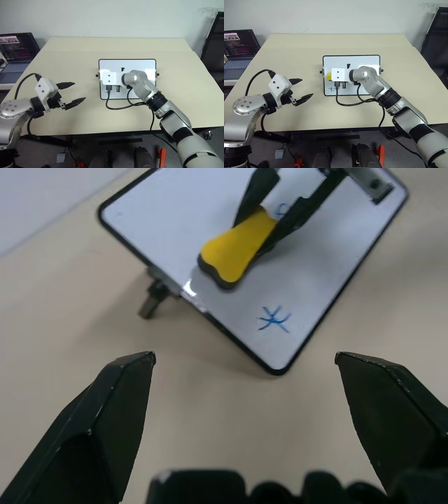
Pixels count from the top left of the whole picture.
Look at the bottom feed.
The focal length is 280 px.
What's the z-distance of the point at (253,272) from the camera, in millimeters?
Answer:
Close to 222 millimeters.
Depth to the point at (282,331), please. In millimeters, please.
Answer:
Approximately 214 millimeters.
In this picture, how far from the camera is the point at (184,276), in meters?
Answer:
0.203 meters from the camera.
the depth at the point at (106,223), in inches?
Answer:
Approximately 7.6 inches.
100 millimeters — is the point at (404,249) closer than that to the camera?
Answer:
No
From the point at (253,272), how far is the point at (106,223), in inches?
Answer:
Looks like 4.5 inches.
